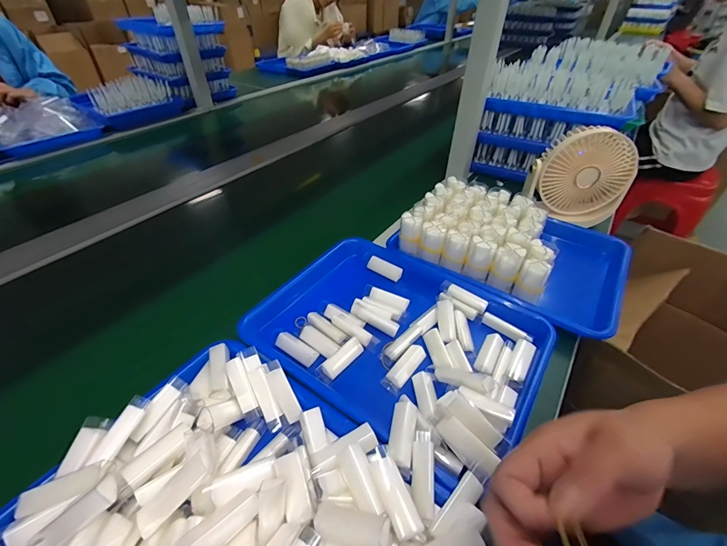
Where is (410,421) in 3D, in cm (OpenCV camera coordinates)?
(4.4, 14.1, 32.2)

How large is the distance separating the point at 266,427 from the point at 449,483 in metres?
0.180

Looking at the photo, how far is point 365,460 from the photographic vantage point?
0.923 feet

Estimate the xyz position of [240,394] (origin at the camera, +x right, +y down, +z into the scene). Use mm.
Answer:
(-126, 125, 347)

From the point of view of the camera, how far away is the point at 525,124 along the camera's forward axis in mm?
712

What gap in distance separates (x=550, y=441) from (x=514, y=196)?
1.473 feet

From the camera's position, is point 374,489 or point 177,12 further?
point 177,12

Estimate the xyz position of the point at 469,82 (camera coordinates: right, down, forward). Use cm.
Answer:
(19.6, -35.2, 62.6)

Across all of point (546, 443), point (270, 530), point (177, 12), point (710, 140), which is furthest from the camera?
point (710, 140)

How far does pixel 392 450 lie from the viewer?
1.001 feet

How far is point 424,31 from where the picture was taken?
6.767 ft

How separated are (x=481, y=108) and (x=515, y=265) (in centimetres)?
38.2

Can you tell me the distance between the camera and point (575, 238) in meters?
0.587

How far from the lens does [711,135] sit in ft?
4.200

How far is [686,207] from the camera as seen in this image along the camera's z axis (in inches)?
57.89

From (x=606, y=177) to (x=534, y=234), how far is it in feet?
0.736

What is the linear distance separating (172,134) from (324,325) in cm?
107.8

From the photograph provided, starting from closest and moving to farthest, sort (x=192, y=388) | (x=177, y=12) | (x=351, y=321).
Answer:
(x=192, y=388) → (x=351, y=321) → (x=177, y=12)

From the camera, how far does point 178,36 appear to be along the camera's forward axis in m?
1.006

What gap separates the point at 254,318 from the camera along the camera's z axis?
1.386 feet

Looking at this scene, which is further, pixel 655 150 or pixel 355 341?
pixel 655 150

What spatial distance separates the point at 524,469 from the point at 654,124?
5.648 ft
